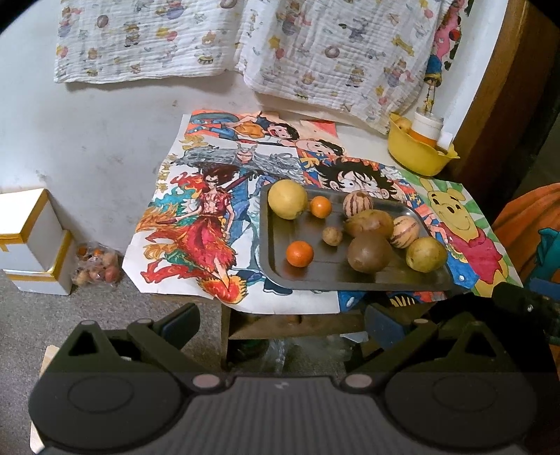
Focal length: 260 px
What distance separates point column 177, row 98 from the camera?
Relative to the camera, point column 177, row 98 sits at a depth of 54.0 cm.
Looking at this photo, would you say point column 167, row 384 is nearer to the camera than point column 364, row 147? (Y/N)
Y
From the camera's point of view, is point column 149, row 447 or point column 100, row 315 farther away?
Between point column 100, row 315 and point column 149, row 447, the object deeper in the scene is point column 100, row 315.
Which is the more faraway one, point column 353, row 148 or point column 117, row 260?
From the camera's viewpoint, the farther of point column 353, row 148 and point column 117, row 260 is point column 117, row 260.
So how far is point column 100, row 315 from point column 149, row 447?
The actual distance between point column 100, row 315 and point column 149, row 447 is close to 101.3 cm.
